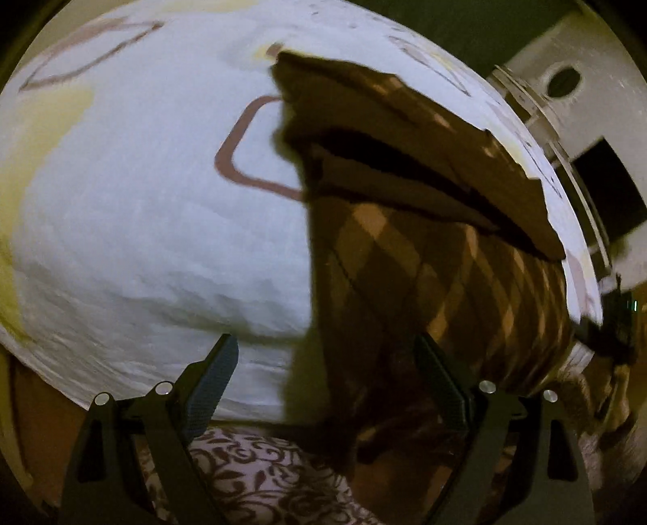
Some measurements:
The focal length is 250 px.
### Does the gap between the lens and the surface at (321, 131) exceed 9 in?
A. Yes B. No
B.

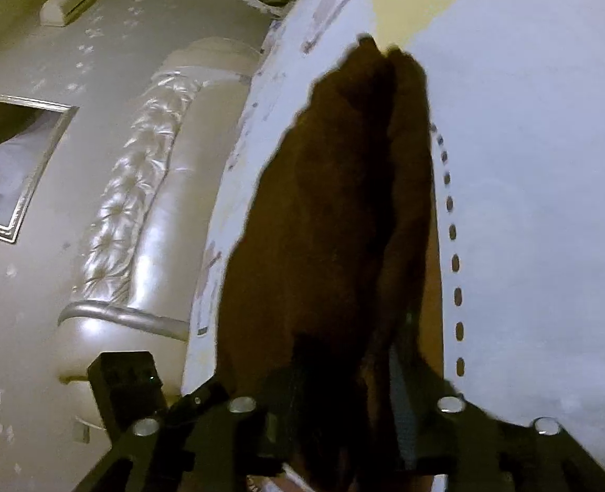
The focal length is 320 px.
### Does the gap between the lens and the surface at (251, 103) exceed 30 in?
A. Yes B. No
A.

